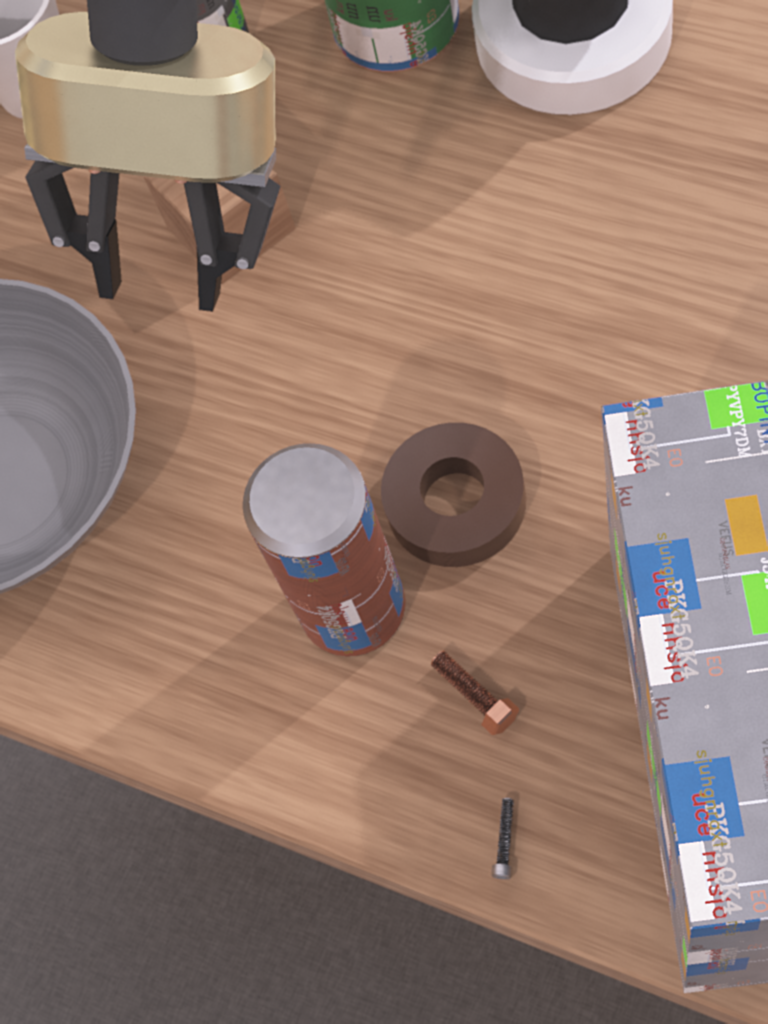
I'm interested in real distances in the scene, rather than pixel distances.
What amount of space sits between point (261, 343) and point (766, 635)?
0.365 m

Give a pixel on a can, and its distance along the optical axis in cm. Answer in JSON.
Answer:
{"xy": [325, 548], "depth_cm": 69.5}

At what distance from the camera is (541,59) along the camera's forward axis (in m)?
0.902

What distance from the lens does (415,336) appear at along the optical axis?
883 mm

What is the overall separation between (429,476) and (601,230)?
172 mm

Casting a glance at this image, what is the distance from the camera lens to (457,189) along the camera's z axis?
3.010 ft

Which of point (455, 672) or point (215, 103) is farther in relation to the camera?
point (455, 672)

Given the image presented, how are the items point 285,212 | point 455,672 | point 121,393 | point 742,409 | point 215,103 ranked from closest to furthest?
1. point 215,103
2. point 742,409
3. point 455,672
4. point 121,393
5. point 285,212

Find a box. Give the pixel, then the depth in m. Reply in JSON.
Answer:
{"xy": [699, 657], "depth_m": 0.630}

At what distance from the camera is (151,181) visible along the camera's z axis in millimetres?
885

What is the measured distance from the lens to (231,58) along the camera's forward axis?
621 millimetres

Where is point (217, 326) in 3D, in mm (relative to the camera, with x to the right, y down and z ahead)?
(-90, -100, 904)

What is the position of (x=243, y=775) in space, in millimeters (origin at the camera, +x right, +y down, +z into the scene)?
(-67, 126, 797)

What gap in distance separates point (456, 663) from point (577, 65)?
1.098ft

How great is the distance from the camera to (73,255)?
0.937 metres

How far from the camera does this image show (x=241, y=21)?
959mm

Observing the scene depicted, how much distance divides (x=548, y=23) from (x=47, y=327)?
312 mm

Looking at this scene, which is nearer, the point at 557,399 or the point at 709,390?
the point at 709,390

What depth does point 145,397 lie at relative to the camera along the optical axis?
89.2 cm
